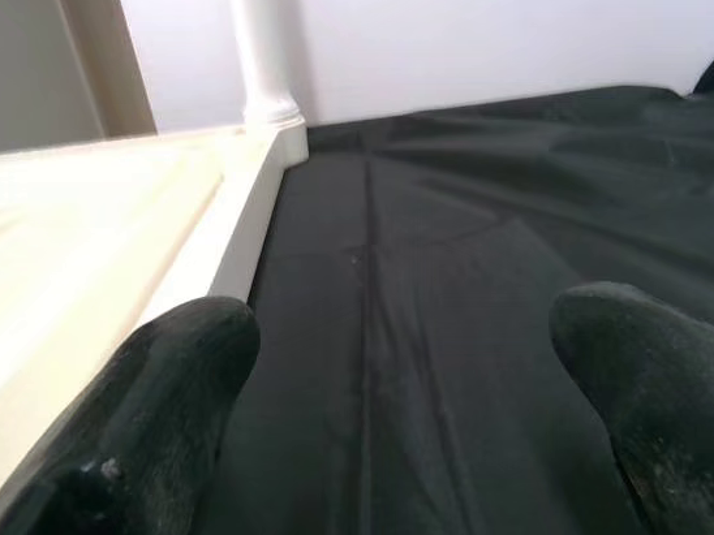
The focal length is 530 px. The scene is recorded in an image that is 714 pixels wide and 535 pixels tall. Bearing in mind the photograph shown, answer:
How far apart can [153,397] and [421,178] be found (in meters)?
0.32

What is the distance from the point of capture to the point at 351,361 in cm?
18.8

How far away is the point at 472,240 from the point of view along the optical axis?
268 millimetres

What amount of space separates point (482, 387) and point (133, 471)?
0.12 metres

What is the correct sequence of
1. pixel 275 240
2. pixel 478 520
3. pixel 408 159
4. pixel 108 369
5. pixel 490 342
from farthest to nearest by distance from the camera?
pixel 408 159, pixel 275 240, pixel 490 342, pixel 478 520, pixel 108 369

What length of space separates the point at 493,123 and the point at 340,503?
378 millimetres

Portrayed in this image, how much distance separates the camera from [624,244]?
24.5 centimetres

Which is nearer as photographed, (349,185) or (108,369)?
(108,369)

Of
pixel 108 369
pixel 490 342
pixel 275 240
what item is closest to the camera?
pixel 108 369

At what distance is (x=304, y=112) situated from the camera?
52.5 centimetres

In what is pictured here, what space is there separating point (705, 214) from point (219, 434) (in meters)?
0.27

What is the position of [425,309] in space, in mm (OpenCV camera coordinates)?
(28, 17, 214)

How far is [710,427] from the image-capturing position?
0.06 m

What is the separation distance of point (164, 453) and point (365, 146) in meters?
0.44

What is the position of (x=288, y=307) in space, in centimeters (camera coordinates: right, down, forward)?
(-2.9, 1.7, 22.9)

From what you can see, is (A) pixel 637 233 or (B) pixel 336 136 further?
(B) pixel 336 136

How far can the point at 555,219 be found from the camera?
0.916 ft

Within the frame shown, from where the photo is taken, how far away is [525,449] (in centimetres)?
14.0

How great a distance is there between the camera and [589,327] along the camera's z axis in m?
0.09

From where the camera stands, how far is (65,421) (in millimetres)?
64

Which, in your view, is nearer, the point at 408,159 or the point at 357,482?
the point at 357,482

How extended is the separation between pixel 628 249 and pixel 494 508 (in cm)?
16.2

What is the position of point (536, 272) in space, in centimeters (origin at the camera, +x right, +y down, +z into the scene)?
(7.8, 0.2, 22.9)
